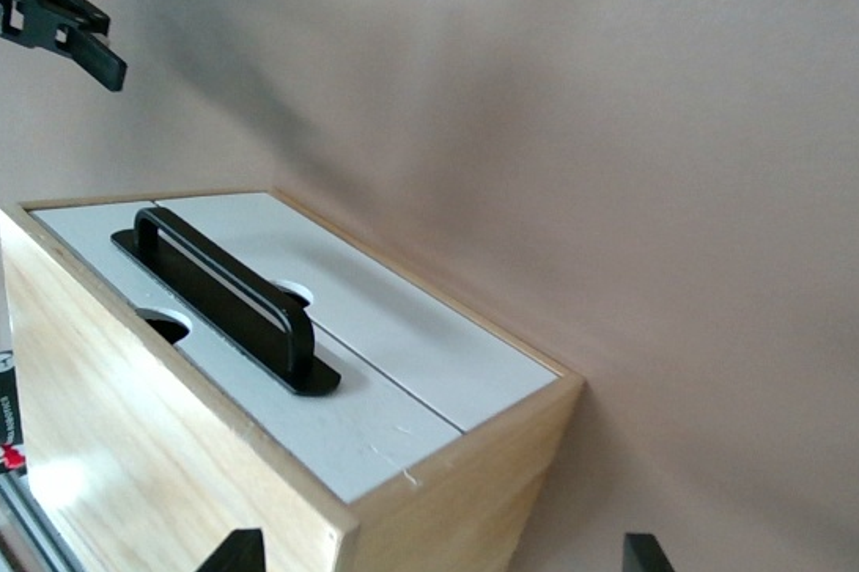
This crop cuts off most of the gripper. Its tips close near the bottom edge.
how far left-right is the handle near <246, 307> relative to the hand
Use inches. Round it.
Probably 5 inches to the left.
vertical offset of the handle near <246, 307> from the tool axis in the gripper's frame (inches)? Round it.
Moving 2 inches up aligns it.
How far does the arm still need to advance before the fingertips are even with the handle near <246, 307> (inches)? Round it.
About 7 inches along the axis.
